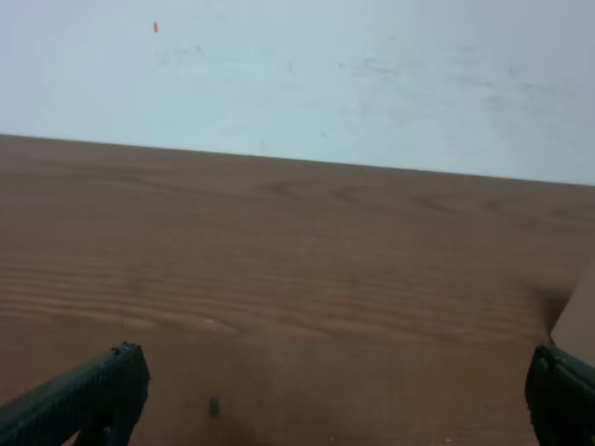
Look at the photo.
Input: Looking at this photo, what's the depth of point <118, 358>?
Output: The camera is 3.7 inches from point <118, 358>.
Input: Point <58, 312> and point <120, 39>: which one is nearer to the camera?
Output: Should be point <58, 312>.
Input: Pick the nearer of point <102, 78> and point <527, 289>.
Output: Point <527, 289>, it seems.
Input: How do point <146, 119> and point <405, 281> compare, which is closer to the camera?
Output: The nearer one is point <405, 281>.
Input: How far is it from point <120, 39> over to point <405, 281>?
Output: It comes to 18.7 inches.
